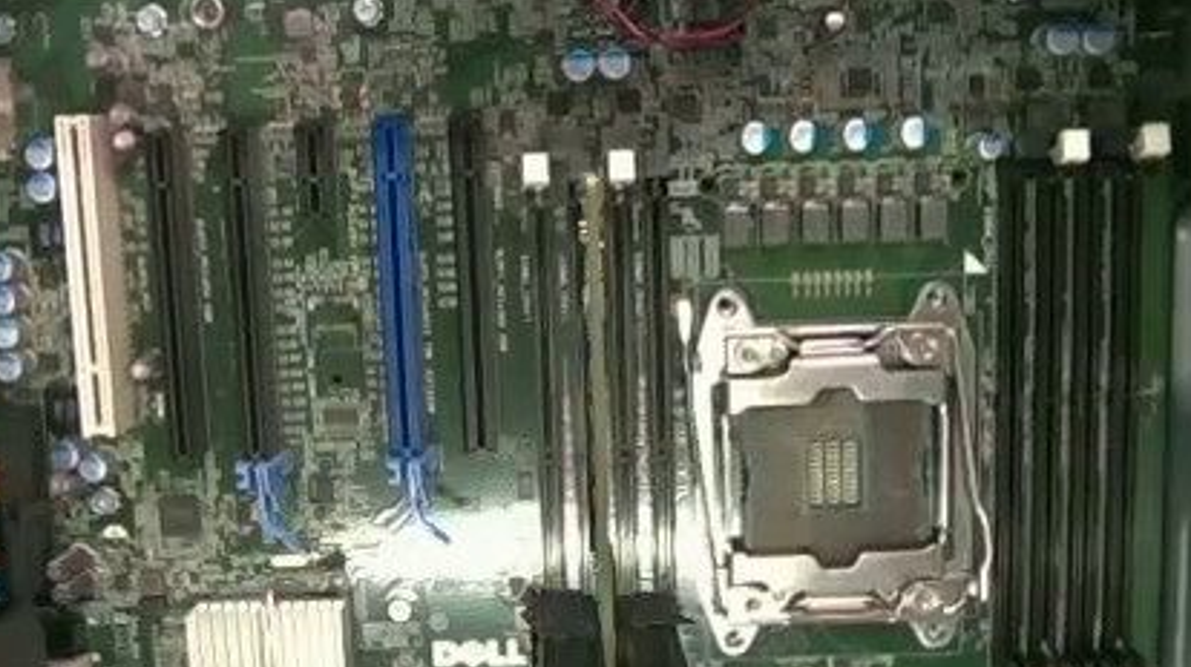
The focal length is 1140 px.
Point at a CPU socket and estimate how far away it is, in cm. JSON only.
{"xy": [838, 490], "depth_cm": 31.2}
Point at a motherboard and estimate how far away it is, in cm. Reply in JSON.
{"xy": [430, 303], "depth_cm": 31.1}
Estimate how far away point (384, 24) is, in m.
0.303
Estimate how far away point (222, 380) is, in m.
0.315
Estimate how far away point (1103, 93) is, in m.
0.299
